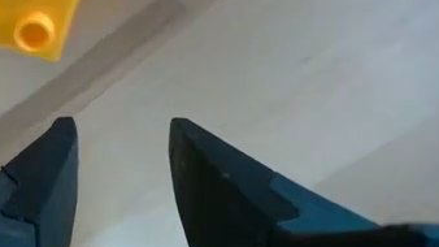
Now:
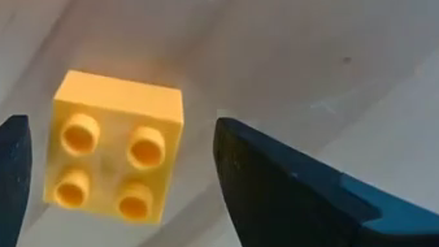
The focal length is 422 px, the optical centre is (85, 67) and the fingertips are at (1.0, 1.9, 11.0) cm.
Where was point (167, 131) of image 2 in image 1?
out of view
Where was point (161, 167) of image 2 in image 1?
out of view
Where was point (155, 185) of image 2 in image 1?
[59, 10]
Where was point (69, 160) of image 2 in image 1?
out of view
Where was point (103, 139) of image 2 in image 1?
out of view
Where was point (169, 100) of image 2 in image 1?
out of view
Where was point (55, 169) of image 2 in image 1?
out of view
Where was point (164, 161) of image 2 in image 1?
out of view
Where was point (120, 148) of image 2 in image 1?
out of view
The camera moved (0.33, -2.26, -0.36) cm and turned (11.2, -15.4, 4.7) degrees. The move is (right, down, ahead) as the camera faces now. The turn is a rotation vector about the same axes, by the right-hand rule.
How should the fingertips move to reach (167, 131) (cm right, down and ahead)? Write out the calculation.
Same point in image 1: out of view, so can't triangulate
Depth ≈ 9.8 cm
Right of the camera = (x - centre x) × depth / focal length = (167 - 85) × 9.8 / 422 = 1.9 cm
Down from the camera = (y - centre y) × depth / focal length = (131 - 67) × 9.8 / 422 = 1.5 cm
From the fingertips = (right, down, depth) - fingertips = (1.9, 1.5, 9.8) - (1.0, 1.9, 11.0) = (0.9, -0.4, -1.2) cm
Between the fingers? yes
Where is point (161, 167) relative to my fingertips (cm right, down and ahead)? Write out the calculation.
Same point in image 1: out of view, so can't triangulate
Depth ≈ 10.0 cm
Right of the camera = (x - centre x) × depth / focal length = (161 - 85) × 10.0 / 422 = 1.8 cm
Down from the camera = (y - centre y) × depth / focal length = (167 - 67) × 10.0 / 422 = 2.4 cm
From the fingertips = (right, down, depth) - fingertips = (1.8, 2.4, 10.0) - (1.0, 1.9, 11.0) = (0.8, 0.5, -1.0) cm
Between the fingers? yes
